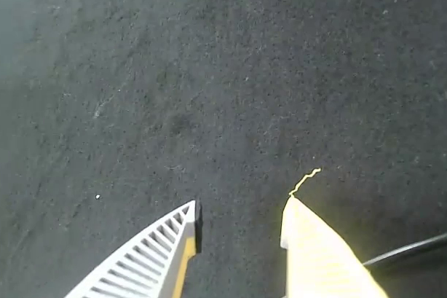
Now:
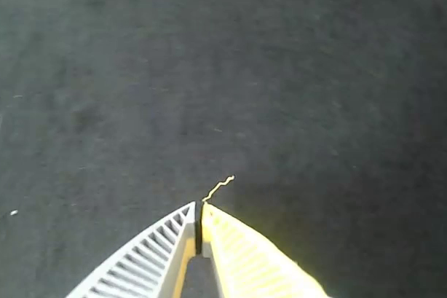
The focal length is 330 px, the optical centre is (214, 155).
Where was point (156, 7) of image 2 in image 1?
[267, 30]
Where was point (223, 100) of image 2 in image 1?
[324, 127]
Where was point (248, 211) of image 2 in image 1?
hidden
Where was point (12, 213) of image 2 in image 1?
[95, 197]
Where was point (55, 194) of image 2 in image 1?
[141, 188]
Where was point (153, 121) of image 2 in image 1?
[248, 135]
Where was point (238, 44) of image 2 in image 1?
[346, 76]
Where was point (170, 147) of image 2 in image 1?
[262, 163]
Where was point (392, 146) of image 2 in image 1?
out of view
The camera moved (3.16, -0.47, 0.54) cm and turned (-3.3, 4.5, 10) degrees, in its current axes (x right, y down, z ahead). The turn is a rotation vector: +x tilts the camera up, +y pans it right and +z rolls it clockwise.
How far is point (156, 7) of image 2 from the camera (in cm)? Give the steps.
Same point in image 1: (267, 30)
Lens distortion: small
Without the rotation = (267, 30) rotated by (3.3, -4.5, -10) degrees = (217, 4)
Disparity in x = 217 - 156 = 61 px
Pixels from centre = 217 - 214 = 3 px
Depth = (focal length * move right - pixels from centre * move ahead) / disparity = (330 * 3.16 - 3 * 0.54) / 61 = (1042.8 - 1.62) / 61 = 1041.18 / 61 = 17.1 cm
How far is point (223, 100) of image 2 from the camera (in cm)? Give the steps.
Same point in image 1: (324, 127)
Lens distortion: small
Without the rotation = (324, 127) rotated by (3.3, -4.5, -10) degrees = (289, 92)
Disparity in x = 289 - 223 = 66 px
Pixels from centre = 289 - 214 = 75 px
Depth = (focal length * move right - pixels from centre * move ahead) / disparity = (330 * 3.16 - 75 * 0.54) / 66 = (1042.8 - 40.5) / 66 = 1002.3 / 66 = 15.2 cm
